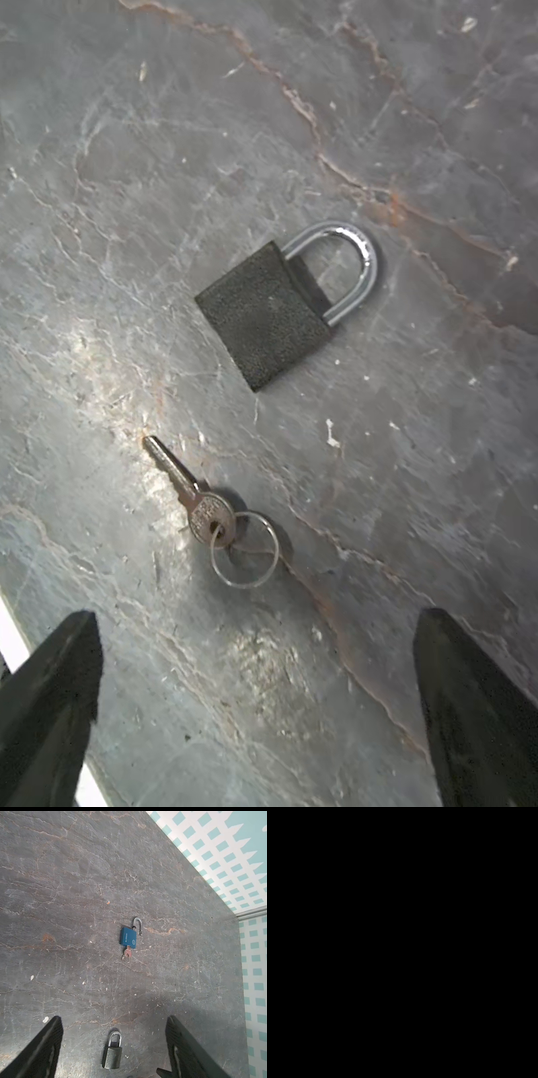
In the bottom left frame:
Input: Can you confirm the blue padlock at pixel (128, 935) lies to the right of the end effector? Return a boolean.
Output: True
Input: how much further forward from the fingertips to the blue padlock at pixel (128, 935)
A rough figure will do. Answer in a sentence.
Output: Measured along the approach axis, the fingertips are short of the blue padlock at pixel (128, 935) by 219 mm.
